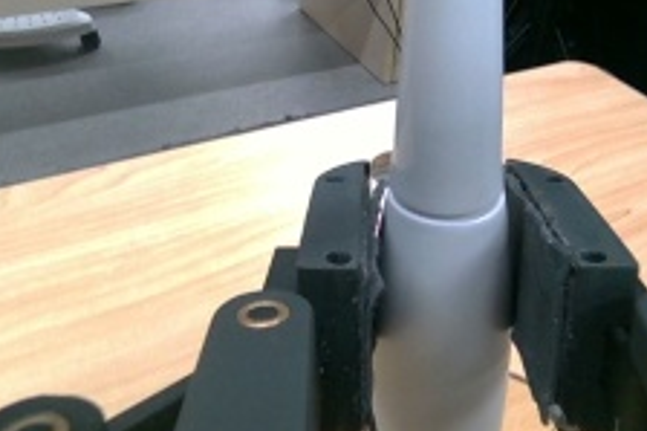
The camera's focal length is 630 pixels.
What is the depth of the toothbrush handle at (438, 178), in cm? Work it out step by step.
True size ≈ 1.6 cm
Edge pixels: (392, 178), (505, 180)
Apparent size = sqrt((505 - 392)^2 + (180 - 178)^2) = 113 px
Depth = focal length * true size / apparent size = 630 * 1.6 / 113 = 8.9 cm
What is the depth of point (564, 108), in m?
0.50
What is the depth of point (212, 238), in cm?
35.6
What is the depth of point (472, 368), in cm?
9.4
